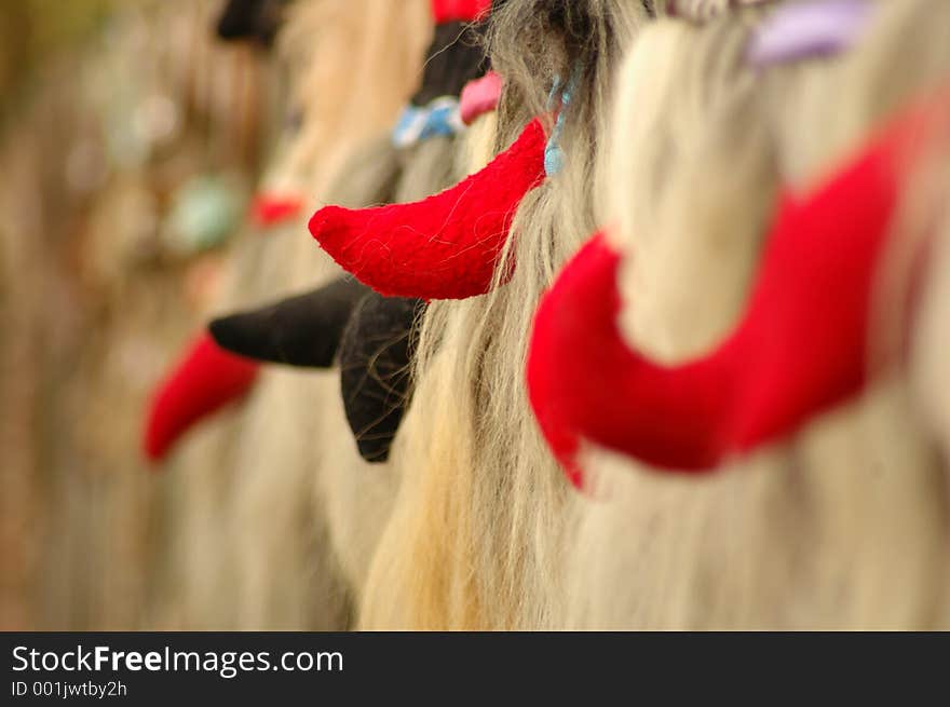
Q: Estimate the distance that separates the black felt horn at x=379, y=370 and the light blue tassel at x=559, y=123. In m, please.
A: Around 0.147 m
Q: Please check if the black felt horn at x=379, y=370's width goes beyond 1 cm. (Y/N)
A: Y
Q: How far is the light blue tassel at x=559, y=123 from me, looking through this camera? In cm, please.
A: Around 77.5 cm
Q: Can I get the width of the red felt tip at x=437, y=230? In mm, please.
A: Around 41 mm
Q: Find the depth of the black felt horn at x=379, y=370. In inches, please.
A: Around 33.5 in
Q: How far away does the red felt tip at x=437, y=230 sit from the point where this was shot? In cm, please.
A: Around 74.1 cm
